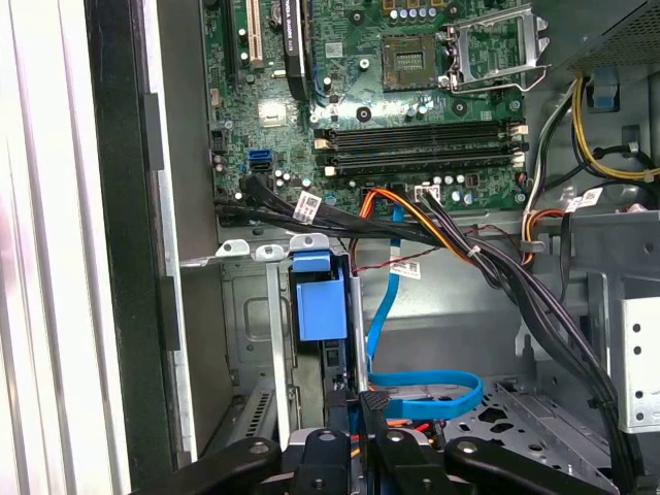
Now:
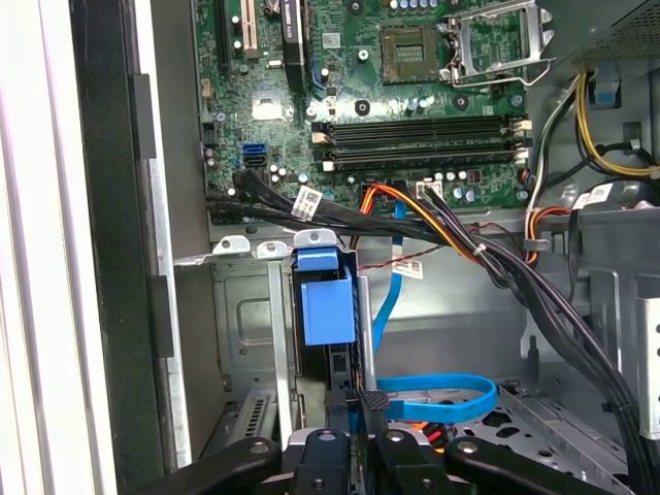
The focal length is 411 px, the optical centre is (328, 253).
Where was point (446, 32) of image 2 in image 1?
[444, 40]
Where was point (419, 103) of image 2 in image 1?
[418, 109]
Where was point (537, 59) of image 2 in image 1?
[533, 65]
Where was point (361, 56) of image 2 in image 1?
[362, 64]
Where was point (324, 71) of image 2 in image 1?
[326, 80]
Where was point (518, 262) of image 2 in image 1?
[511, 263]
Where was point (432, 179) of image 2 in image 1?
[430, 183]
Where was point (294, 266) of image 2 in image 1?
[290, 268]
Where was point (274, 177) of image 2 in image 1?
[279, 182]
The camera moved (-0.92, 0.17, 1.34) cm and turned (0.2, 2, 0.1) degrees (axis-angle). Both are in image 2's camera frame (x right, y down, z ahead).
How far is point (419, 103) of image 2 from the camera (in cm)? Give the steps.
Same point in image 1: (418, 109)
Lens distortion: small
With the camera's turn undone = (418, 109) rotated by (-0.2, -2, -0.1) degrees = (403, 111)
Disparity in x = 403 − 419 = -16 px
Pixels from centre = 403 − 328 = 75 px
Depth = (focal length × move right − pixels from centre × move ahead) ÷ disparity = (411 × (-0.92) − 75 × 1.34) ÷ (-16) = (-378.12 − 100.5) ÷ (-16) = -478.62 ÷ (-16) = 29.9 cm
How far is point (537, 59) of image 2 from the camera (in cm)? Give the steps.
Same point in image 1: (533, 65)
Lens distortion: small
With the camera's turn undone = (533, 65) rotated by (-0.2, -2, -0.1) degrees = (515, 69)
Disparity in x = 515 − 537 = -22 px
Pixels from centre = 515 − 328 = 187 px
Depth = (focal length × move right − pixels from centre × move ahead) ÷ disparity = (411 × (-0.92) − 187 × 1.34) ÷ (-22) = (-378.12 − 250.58) ÷ (-22) = -628.7 ÷ (-22) = 28.6 cm
